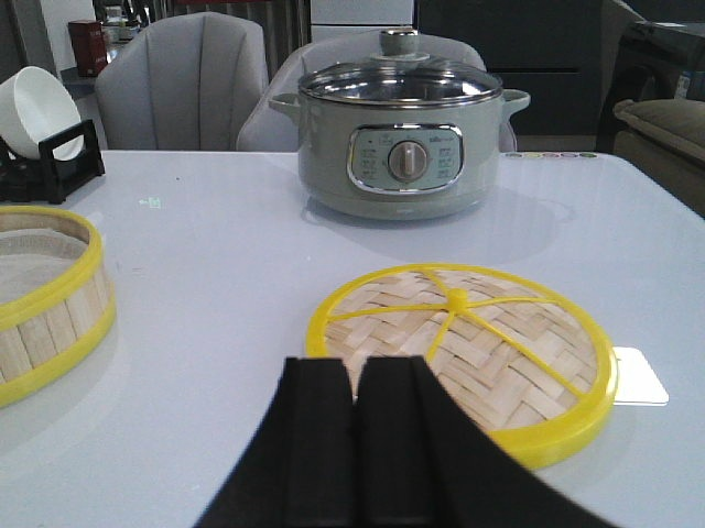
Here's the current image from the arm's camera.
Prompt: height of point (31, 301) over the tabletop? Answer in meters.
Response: 0.064 metres

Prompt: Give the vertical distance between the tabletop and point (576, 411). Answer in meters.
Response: 0.023 metres

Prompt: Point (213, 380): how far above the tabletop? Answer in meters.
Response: 0.000 metres

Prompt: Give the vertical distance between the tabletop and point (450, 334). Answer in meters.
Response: 0.038 metres

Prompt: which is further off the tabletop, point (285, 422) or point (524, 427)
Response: Point (285, 422)

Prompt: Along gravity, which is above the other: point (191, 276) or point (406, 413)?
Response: Point (406, 413)

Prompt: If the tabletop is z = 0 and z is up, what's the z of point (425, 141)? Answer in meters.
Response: 0.106 metres

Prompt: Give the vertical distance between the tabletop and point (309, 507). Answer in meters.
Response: 0.191 metres

